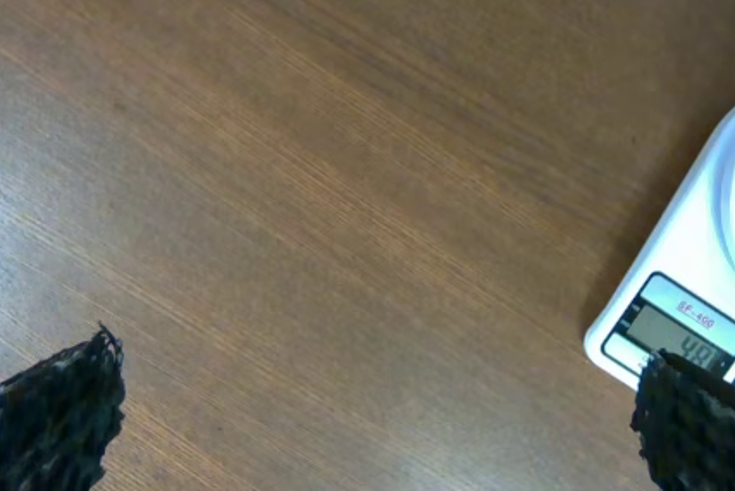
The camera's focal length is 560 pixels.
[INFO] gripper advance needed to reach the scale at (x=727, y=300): 7.0 inches
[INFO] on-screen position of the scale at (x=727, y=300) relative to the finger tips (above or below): Above
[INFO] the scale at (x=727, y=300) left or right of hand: Right
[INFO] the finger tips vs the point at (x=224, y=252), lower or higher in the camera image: Lower
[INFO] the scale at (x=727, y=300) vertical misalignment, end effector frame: Down: 4.8 inches
